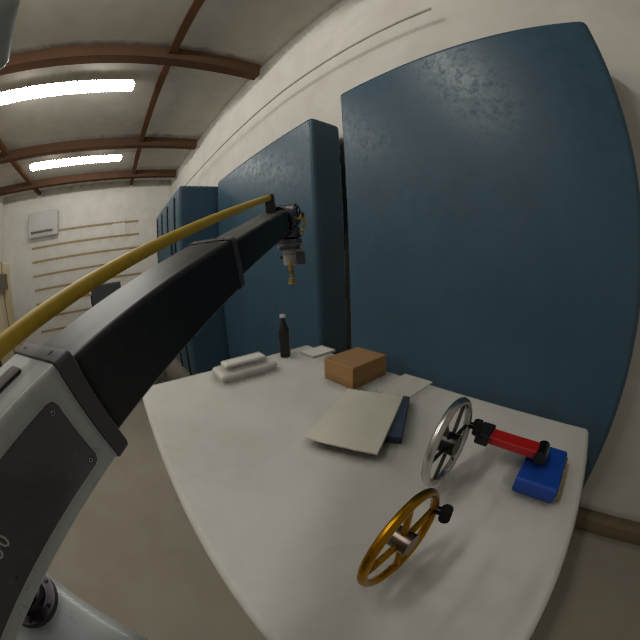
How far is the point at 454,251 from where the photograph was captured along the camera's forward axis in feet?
3.354

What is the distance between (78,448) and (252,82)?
3781mm

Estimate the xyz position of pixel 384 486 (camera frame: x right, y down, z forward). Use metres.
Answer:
(0.157, 0.404, 0.606)

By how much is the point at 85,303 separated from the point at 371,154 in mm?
6887

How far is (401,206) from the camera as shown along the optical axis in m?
1.168

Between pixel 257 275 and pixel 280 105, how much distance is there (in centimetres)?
168.4

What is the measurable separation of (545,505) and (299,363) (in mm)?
1249

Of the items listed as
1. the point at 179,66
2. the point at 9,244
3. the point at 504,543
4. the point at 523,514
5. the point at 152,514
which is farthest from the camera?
the point at 9,244

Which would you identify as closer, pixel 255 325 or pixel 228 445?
pixel 228 445

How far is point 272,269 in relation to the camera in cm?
208.6

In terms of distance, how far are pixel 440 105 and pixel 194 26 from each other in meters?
2.460

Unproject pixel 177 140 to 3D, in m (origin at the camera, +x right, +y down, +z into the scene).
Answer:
(-2.404, -3.028, 3.775)

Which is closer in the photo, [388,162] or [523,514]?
[523,514]

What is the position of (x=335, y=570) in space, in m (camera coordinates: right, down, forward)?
(0.028, 0.457, 0.384)

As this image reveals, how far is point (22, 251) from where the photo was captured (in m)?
3.826

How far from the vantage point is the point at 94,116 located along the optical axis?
2.330 metres

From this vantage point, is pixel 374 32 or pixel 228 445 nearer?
pixel 228 445

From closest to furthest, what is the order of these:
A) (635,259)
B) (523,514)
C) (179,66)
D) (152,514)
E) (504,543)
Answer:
(504,543), (523,514), (635,259), (152,514), (179,66)

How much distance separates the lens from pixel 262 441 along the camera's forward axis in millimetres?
816

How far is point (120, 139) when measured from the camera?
3.153 metres

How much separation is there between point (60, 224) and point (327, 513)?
7514mm

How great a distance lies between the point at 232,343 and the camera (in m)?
2.984

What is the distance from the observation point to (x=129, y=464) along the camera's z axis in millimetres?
1541
